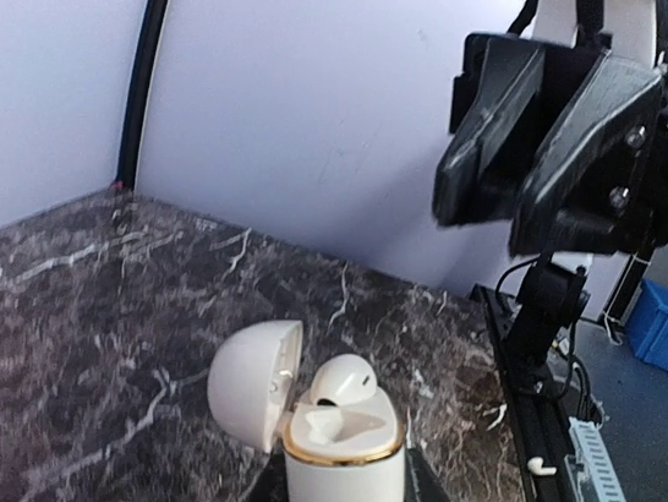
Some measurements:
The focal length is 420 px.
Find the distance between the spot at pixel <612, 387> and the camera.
20 in.
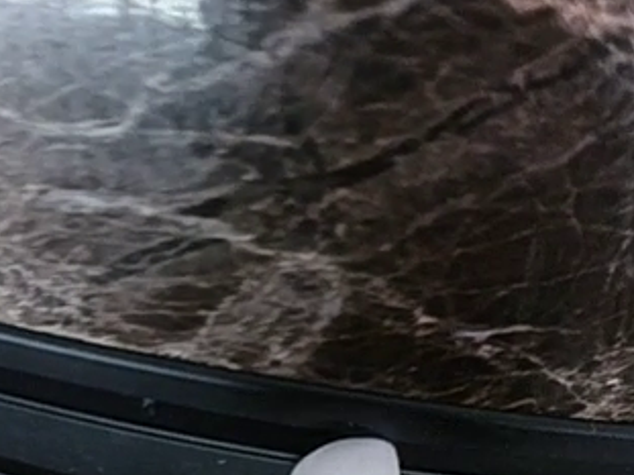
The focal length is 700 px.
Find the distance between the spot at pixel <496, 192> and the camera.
3 in.
